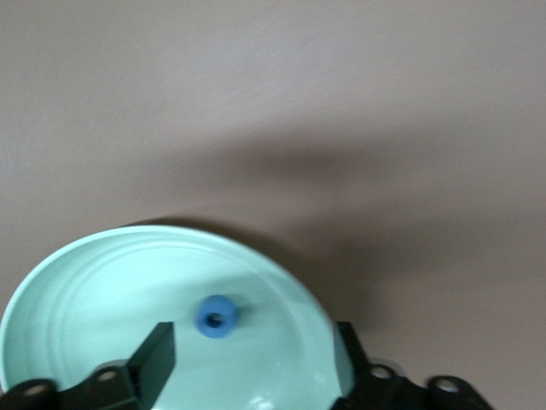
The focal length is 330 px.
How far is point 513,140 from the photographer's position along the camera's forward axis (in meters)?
0.168

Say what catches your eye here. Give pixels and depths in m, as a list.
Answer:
- green plate [52,289]: 0.181 m

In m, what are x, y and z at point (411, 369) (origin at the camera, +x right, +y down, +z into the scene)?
(0.086, 0.102, 0.208)

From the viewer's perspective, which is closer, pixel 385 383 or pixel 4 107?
pixel 385 383

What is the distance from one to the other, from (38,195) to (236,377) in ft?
0.521

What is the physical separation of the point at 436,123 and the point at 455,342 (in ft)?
0.437

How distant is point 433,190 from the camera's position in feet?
0.579

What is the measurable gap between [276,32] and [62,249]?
15.1cm

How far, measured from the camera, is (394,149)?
0.171 metres

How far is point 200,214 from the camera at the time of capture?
0.604 feet

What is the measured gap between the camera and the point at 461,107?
0.165 m

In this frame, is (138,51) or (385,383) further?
(138,51)

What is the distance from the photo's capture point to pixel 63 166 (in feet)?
0.590

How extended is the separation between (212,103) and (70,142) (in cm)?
8.1

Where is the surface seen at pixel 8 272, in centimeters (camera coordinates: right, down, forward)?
(-16.3, 3.9, 19.9)

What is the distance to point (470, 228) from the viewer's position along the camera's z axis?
182mm

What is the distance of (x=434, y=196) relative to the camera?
0.582 feet

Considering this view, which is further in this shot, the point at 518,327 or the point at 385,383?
the point at 518,327
